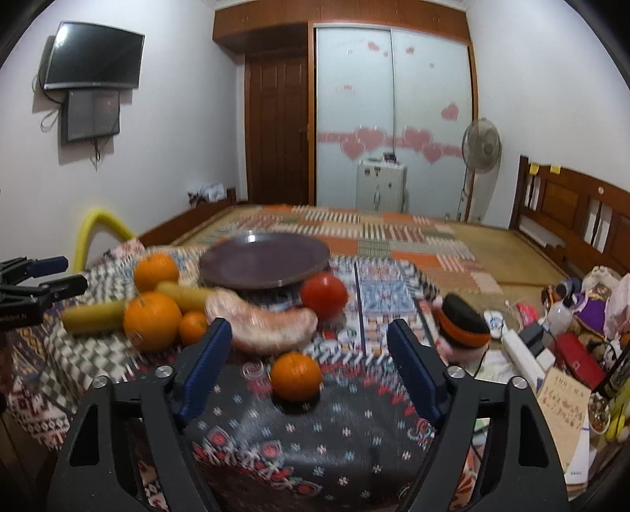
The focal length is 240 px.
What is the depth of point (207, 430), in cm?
12.9
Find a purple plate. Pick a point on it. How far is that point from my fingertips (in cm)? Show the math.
Where the fingertips would meet: at (309, 328), depth ≈ 12.9 cm
Purple plate: at (265, 261), depth ≈ 36.6 cm
Ahead = object depth − fingertip depth = 36.6 − 12.9 = 23.7 cm
Right of the fingertips ≈ -6.5 cm
Down from the fingertips ≈ -3.7 cm
Straight-line distance = √(ahead² + right² + down²) = √(23.7² + (-6.5)² + (-3.7)²) = 24.9 cm
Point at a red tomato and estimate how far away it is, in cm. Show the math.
Pixel: (324, 295)
Edges: (306, 280), (342, 311)
Span in pixels = √((342 − 306)² + (311 − 280)²) = 48 px
Physical span ≈ 4.7 cm
Depth = focal length × physical span / span in pixels = 240 × 4.7 / 48 = 23.5 cm
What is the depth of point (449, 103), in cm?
156.0
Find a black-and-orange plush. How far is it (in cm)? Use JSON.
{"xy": [465, 325], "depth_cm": 35.0}
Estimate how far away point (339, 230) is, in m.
1.075
